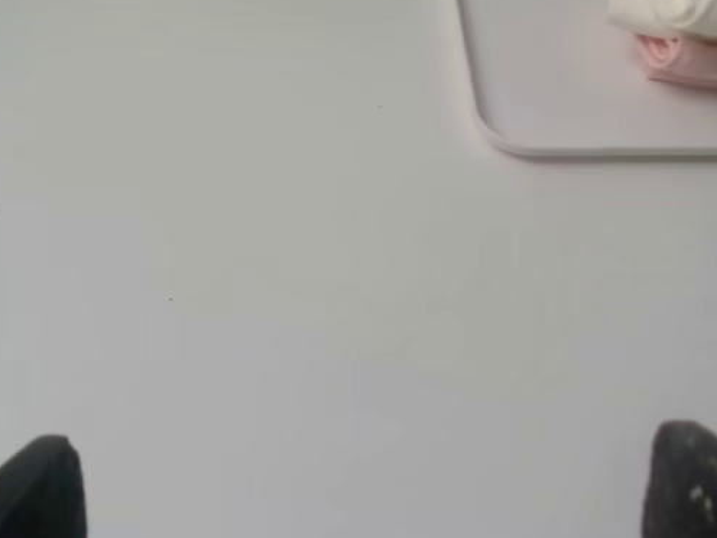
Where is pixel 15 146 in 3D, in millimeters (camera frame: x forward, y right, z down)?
(490, -194, -69)

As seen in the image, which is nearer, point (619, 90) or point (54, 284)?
point (54, 284)

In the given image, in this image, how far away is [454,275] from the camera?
46.3 cm

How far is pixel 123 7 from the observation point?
0.574 meters

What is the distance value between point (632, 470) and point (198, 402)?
198 mm

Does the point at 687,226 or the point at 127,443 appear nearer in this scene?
the point at 127,443

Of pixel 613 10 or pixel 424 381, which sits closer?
pixel 424 381

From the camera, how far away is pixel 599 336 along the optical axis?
448 mm

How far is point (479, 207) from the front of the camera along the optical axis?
0.494m

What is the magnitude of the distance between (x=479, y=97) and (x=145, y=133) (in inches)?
8.09

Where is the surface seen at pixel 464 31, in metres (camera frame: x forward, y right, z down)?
(0.587, 0.071, -0.159)

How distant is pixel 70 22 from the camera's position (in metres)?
0.560

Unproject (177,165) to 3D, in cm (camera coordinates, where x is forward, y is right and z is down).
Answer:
(49.2, -10.3, -5.8)

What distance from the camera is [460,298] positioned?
17.87 inches

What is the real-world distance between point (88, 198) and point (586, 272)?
0.269 metres

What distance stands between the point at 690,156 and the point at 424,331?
217 millimetres

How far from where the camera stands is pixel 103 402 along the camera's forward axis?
399 millimetres

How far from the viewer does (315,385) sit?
415 mm

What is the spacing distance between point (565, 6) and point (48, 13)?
0.348m

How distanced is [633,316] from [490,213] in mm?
93

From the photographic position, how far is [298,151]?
0.508m
